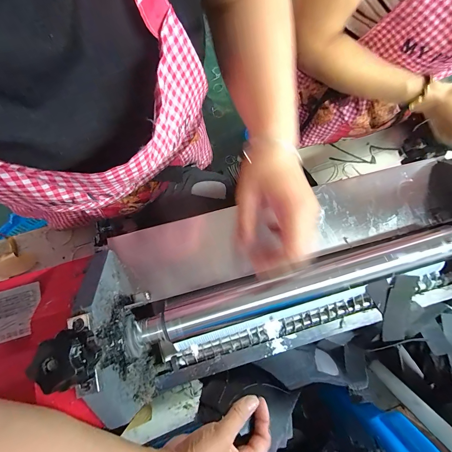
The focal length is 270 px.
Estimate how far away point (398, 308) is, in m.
0.388
